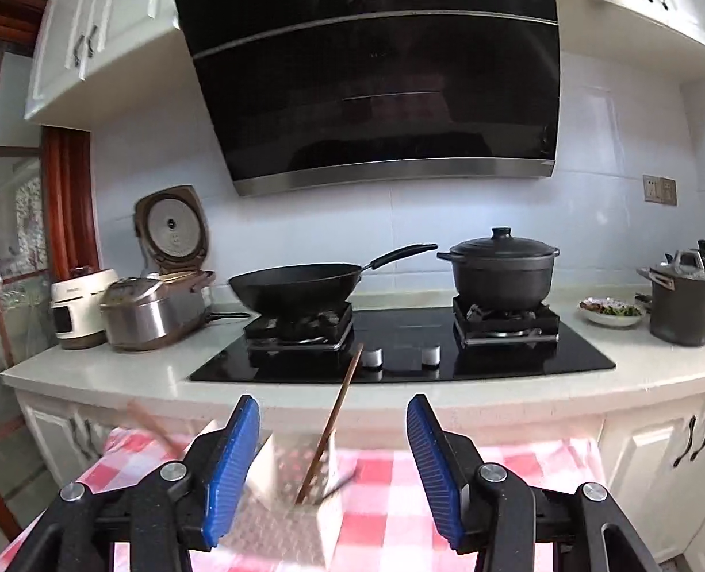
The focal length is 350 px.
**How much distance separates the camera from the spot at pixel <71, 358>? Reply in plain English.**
The range from the camera to the spot at pixel <71, 358> is 78.6cm.

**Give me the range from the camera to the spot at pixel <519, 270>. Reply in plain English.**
In camera coordinates, the spot at pixel <519, 270> has a depth of 62.3cm.

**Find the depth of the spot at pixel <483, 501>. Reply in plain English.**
From the lens, the spot at pixel <483, 501> is about 6.9cm away.

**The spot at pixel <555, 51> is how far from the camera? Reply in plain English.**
From the viewpoint of this photo, the spot at pixel <555, 51> is 61.8cm away.

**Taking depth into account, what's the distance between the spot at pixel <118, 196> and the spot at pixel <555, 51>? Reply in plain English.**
A string stretched from the spot at pixel <118, 196> to the spot at pixel <555, 51> would measure 150.9cm.

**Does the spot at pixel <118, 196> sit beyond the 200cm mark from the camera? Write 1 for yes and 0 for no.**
0

